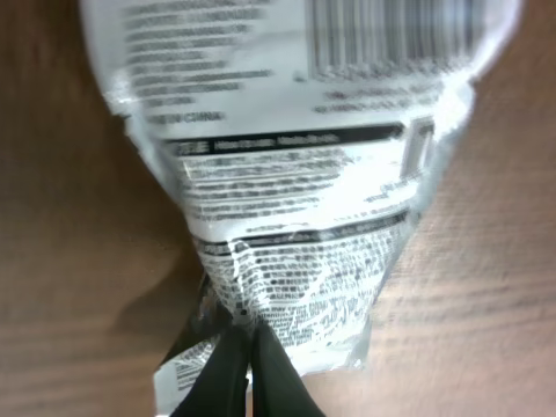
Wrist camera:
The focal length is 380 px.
**Question:** how about the surface at <119, 299>, is it farther than 0.05 m from the camera
Answer yes or no.
**Answer:** yes

**Question:** how about the surface at <463, 388>, is it farther than 0.3 m from the camera
Answer yes or no.
**Answer:** no

**Question:** how about the surface at <143, 242>, is it farther than 0.04 m from the camera
Answer yes or no.
**Answer:** yes

**Question:** how about the surface at <31, 16>, is it farther than 0.03 m from the camera
Answer yes or no.
**Answer:** yes

**Question:** how about the surface at <390, 291>, is it farther than 0.065 m from the camera
Answer yes or no.
**Answer:** yes

**Question:** how about the surface at <498, 205>, is it farther than 0.2 m from the camera
Answer yes or no.
**Answer:** no

